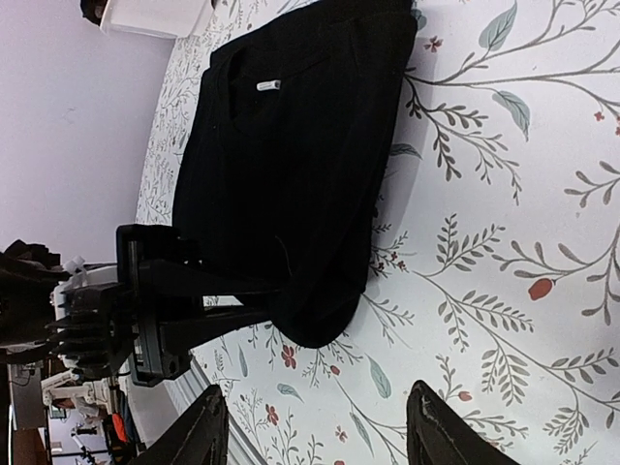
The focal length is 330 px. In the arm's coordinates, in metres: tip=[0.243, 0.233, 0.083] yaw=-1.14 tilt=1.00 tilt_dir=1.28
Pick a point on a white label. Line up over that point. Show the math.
White label: at (272, 84)
Going straight down, the gripper lands at: (438, 352)
Error right in the image ≈ -0.110 m
Error up in the image ≈ 0.186 m
Image right, in the arm's axes = (cos(yaw), sin(yaw)) = (cos(-1.14), sin(-1.14)) = (0.418, -0.909)
Image up, in the arm's axes = (-sin(yaw), cos(yaw)) = (0.909, 0.418)
Move = error right × image right + error up × image up = -0.110 × (0.418, -0.909) + 0.186 × (0.909, 0.418) = (0.123, 0.178) m
Goal = tip + move = (0.243, 0.233) + (0.123, 0.178) = (0.366, 0.411) m
Distance to move = √(0.123² + 0.178²) = 0.216 m
Lined up before moving (within 0.02 m)? 0.216 ≥ 0.02, so no
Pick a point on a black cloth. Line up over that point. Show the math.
Black cloth: at (283, 167)
Going straight down, the gripper lands at: (438, 352)
Error right in the image ≈ -0.100 m
Error up in the image ≈ 0.114 m
Image right, in the arm's axes = (cos(yaw), sin(yaw)) = (cos(-1.14), sin(-1.14)) = (0.418, -0.909)
Image up, in the arm's axes = (-sin(yaw), cos(yaw)) = (0.909, 0.418)
Move = error right × image right + error up × image up = -0.100 × (0.418, -0.909) + 0.114 × (0.909, 0.418) = (0.062, 0.139) m
Goal = tip + move = (0.243, 0.233) + (0.062, 0.139) = (0.305, 0.372) m
Distance to move = √(0.062² + 0.139²) = 0.152 m
Lined up before moving (within 0.02 m)? 0.152 ≥ 0.02, so no
